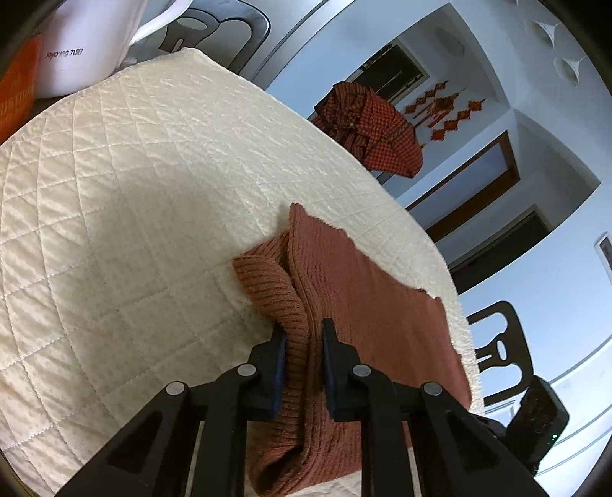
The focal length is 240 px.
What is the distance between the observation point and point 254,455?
79mm

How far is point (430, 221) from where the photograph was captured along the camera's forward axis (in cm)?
301.0

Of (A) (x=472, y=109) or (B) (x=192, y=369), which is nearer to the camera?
(B) (x=192, y=369)

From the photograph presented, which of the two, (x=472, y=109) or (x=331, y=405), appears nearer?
(x=331, y=405)

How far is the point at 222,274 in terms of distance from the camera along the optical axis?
13.5cm

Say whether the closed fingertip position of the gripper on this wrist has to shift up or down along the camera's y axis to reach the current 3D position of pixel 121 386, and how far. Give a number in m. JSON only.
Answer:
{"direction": "down", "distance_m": 0.018}

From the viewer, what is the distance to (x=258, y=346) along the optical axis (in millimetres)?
95

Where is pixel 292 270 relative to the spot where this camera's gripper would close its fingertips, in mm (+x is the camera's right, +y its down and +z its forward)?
(-6, -29, 18)

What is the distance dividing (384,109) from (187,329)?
3.192ft

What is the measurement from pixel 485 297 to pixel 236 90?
5.758 ft

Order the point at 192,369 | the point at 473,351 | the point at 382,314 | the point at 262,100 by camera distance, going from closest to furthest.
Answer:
the point at 192,369 → the point at 382,314 → the point at 262,100 → the point at 473,351

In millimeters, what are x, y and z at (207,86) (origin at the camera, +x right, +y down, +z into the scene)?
(-139, -256, 255)

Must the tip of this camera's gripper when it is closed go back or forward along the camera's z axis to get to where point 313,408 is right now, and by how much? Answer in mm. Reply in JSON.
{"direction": "back", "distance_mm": 35}

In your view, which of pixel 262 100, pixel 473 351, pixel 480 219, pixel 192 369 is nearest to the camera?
pixel 192 369

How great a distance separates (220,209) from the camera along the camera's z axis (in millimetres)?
161

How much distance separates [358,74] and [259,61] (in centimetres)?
288.7

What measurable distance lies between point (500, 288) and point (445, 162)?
146.0 centimetres

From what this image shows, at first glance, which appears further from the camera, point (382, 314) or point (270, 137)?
point (270, 137)

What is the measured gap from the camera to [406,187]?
233.6 centimetres

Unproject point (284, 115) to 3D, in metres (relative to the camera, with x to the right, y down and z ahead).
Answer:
(-0.034, -0.272, 0.380)

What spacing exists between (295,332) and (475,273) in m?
3.430

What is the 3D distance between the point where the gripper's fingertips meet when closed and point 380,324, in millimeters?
101

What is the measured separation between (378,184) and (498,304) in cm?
72.0

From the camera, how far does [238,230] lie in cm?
16.2

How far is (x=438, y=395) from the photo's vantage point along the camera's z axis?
0.198 feet

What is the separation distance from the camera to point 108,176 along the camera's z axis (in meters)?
0.106

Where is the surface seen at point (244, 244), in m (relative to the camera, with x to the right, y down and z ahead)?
(-0.040, -0.011, 0.159)
